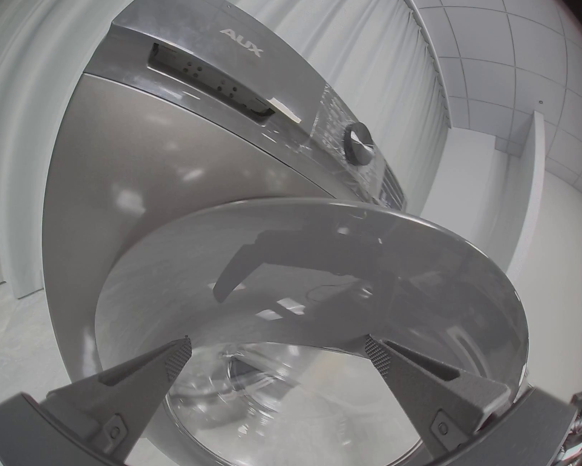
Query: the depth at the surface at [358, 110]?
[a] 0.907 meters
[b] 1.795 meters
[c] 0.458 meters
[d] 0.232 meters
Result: [a]
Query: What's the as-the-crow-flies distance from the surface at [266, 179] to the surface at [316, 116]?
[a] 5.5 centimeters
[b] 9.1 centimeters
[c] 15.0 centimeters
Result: [b]
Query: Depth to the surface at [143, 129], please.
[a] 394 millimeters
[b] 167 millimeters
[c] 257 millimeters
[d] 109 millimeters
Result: [d]
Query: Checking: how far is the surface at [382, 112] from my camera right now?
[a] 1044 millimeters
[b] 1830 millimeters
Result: [a]
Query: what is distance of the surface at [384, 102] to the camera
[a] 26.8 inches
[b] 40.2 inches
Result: [b]
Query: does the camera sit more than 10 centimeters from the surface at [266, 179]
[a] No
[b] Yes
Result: [b]
